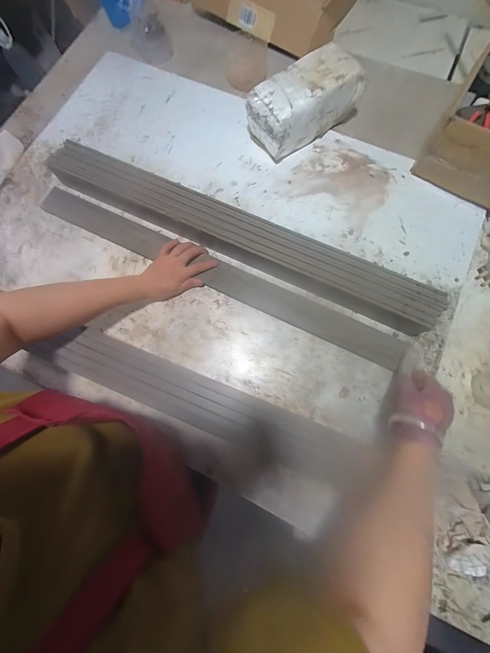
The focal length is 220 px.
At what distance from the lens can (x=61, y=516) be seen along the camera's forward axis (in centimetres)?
16.6

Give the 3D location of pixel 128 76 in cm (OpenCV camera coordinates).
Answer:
(-33.0, -70.9, 63.7)

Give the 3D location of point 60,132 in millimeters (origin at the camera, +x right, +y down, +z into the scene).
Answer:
(-501, -527, 608)

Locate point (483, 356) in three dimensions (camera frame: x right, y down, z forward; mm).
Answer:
(495, 62, 467)

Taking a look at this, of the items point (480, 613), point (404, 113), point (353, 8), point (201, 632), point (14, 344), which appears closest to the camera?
point (201, 632)

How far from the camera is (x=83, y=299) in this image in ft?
1.198

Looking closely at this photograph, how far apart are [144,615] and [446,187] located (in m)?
0.831

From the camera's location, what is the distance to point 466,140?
439 mm

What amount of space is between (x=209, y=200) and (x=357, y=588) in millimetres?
600

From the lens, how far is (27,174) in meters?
0.578

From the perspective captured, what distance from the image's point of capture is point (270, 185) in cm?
54.4

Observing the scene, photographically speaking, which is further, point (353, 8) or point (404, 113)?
point (353, 8)

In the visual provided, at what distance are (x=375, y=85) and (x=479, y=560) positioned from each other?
3.232ft

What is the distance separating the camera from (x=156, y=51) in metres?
0.653

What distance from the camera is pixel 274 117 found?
466 mm

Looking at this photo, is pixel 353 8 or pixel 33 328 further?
pixel 353 8

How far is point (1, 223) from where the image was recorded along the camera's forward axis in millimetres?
539

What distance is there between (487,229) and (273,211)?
503mm

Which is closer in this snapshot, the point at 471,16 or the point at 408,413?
the point at 408,413

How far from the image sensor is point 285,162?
560 mm

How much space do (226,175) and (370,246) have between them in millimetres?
384

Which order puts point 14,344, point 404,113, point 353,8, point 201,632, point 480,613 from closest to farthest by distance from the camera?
1. point 201,632
2. point 14,344
3. point 480,613
4. point 404,113
5. point 353,8

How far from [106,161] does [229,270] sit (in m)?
0.363
